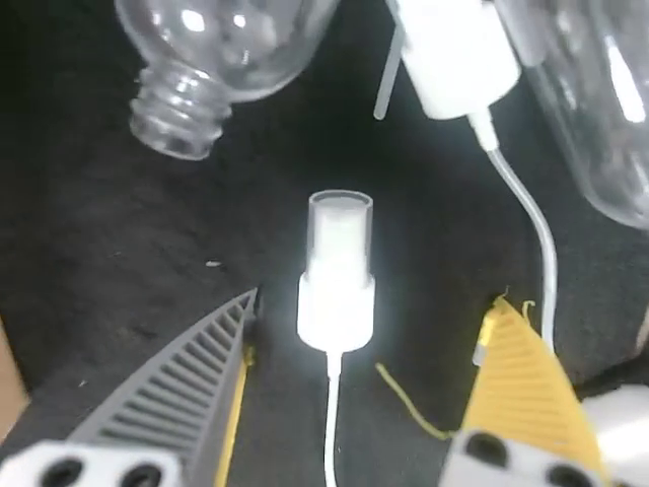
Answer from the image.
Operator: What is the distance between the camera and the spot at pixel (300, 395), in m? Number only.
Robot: 0.172
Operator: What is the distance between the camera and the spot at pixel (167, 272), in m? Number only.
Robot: 0.151
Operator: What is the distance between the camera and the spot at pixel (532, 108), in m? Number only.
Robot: 0.128
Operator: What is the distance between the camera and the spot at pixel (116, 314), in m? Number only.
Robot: 0.158
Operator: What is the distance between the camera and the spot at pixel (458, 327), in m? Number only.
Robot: 0.159
